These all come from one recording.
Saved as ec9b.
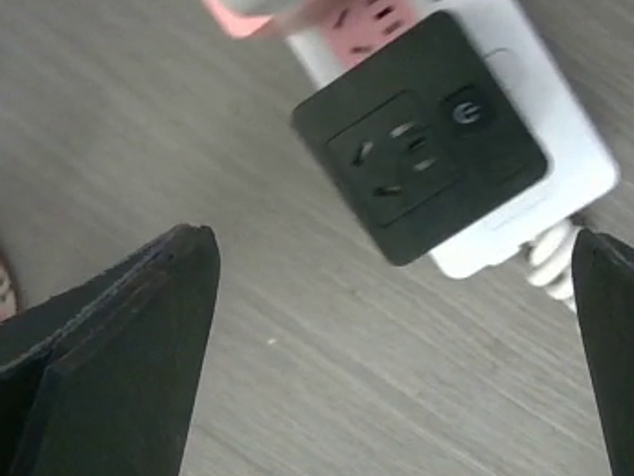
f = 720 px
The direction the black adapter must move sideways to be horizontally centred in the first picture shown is left.
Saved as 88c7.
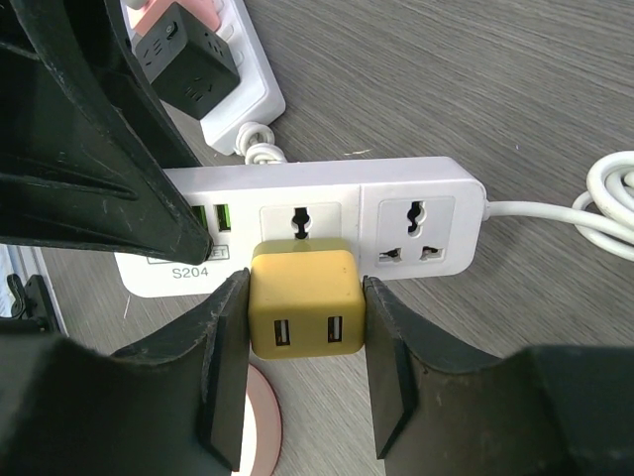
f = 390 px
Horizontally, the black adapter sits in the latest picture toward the left.
